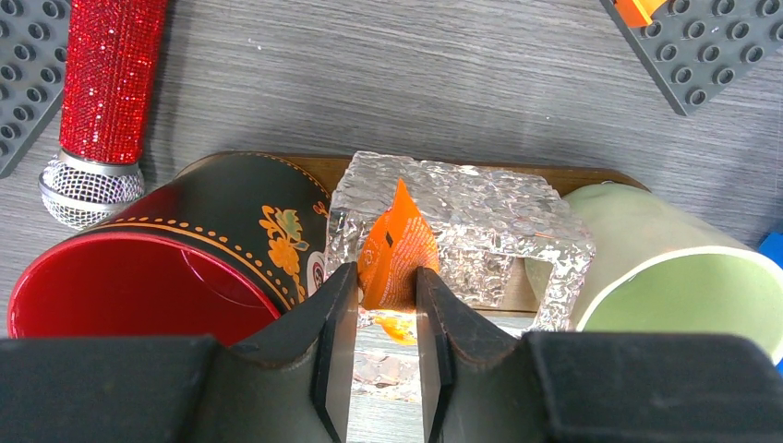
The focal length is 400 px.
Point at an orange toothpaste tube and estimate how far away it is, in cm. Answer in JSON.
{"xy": [398, 254], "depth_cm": 13.2}
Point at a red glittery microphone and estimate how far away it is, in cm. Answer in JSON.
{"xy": [107, 82], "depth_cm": 20.2}
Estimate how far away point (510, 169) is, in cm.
23.4
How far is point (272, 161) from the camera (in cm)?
21.4
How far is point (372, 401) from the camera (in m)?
0.33
